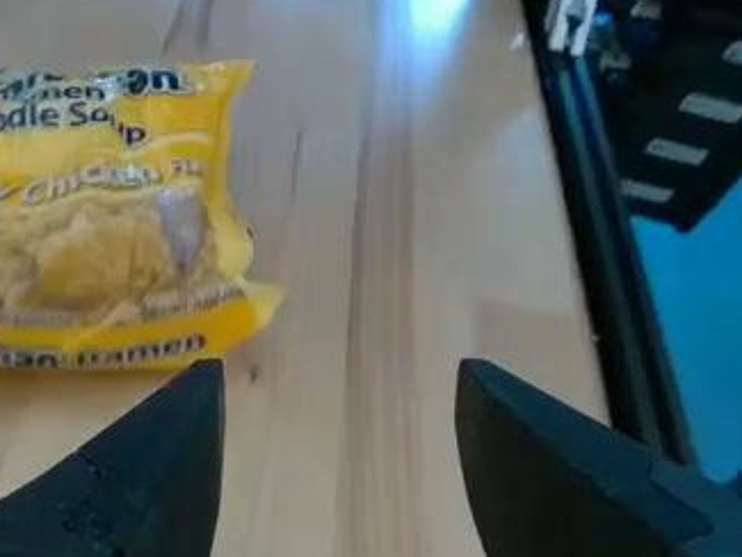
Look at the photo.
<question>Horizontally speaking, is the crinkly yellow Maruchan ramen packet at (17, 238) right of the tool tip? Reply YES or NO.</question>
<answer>NO</answer>
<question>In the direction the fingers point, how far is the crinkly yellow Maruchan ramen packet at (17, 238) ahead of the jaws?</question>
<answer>approximately 3.8 inches</answer>
